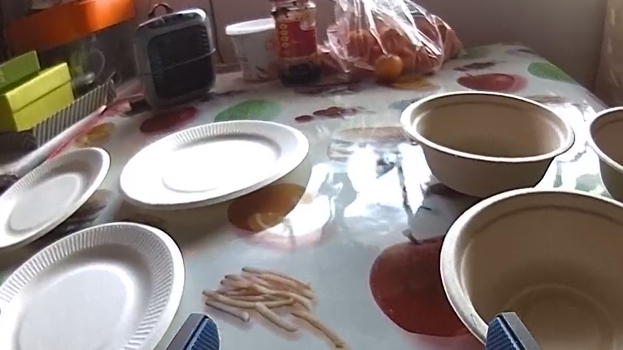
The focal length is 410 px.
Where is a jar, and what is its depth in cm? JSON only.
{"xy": [293, 9], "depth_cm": 51.4}
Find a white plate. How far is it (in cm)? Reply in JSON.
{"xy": [215, 162], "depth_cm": 37.3}
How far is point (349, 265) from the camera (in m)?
0.25
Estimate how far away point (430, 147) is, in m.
0.26
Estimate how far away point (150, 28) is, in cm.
47.6
